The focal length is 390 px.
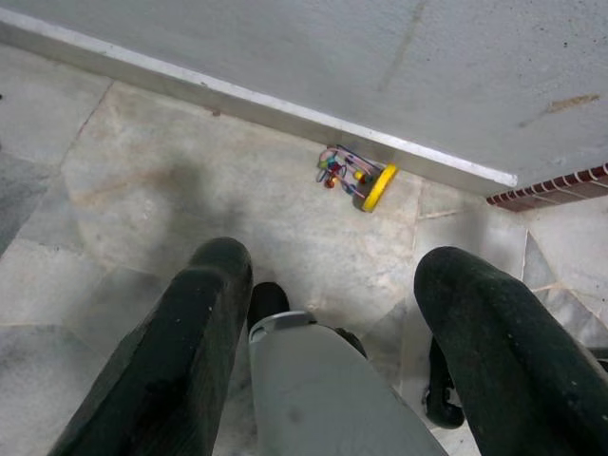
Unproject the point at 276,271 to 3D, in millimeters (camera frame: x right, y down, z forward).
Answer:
(-49, 71, 637)

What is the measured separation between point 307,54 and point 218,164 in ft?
0.888

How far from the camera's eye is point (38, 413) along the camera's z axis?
1.912 ft

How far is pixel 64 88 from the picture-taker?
630mm

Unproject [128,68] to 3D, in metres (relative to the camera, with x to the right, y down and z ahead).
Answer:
(-0.271, -0.243, 0.585)

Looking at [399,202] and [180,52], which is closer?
[180,52]

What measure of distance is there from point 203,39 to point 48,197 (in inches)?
14.51

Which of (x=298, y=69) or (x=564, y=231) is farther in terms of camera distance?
(x=564, y=231)

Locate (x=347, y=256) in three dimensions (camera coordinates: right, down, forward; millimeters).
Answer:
(67, 47, 650)

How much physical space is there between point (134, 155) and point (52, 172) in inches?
5.10

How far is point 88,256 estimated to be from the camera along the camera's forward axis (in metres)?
0.610

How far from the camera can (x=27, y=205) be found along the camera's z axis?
60.9cm

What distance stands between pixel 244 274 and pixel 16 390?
0.689 metres

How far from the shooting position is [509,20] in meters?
0.307

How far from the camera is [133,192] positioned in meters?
0.627

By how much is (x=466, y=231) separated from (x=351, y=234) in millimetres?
206

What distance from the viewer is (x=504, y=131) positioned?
18.68 inches

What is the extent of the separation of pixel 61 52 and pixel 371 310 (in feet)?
2.098

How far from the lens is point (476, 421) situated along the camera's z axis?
0.075 metres

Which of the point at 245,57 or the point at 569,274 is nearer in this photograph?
the point at 245,57

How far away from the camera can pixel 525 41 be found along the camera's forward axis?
1.065 ft
